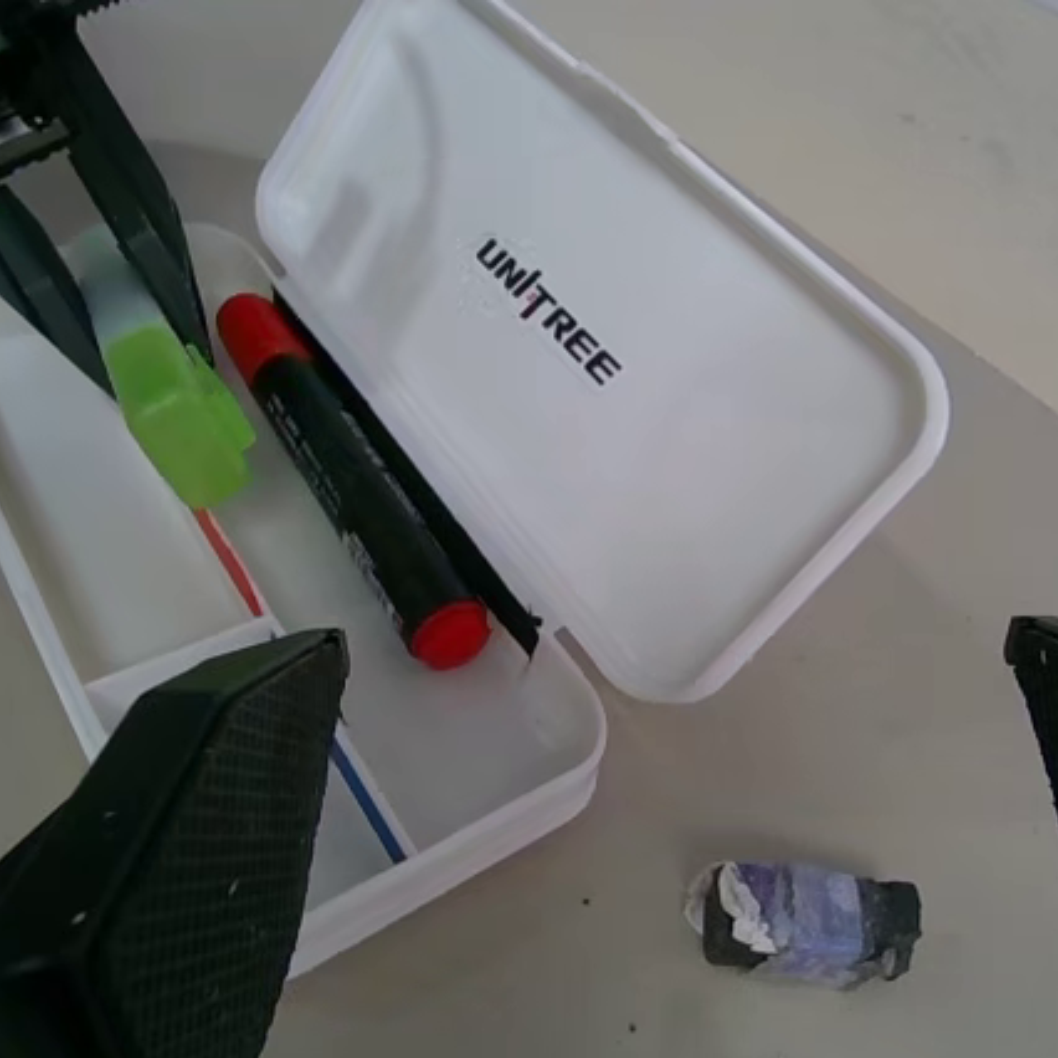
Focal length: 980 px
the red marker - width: 16 millimeters.
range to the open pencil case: 193 millimeters.
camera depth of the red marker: 210 millimeters.
